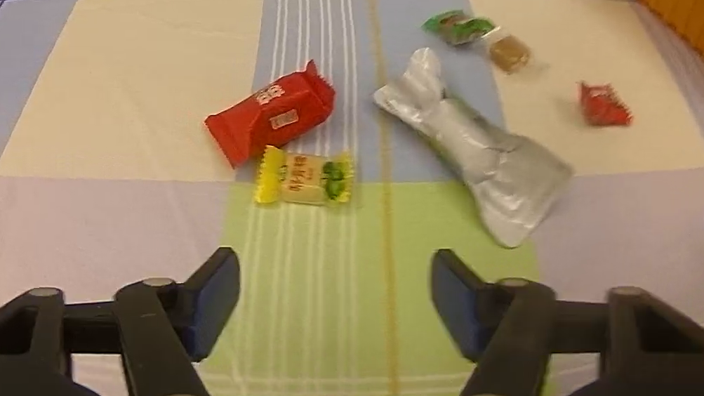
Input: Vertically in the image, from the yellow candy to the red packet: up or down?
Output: up
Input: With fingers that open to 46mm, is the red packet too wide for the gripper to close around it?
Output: no
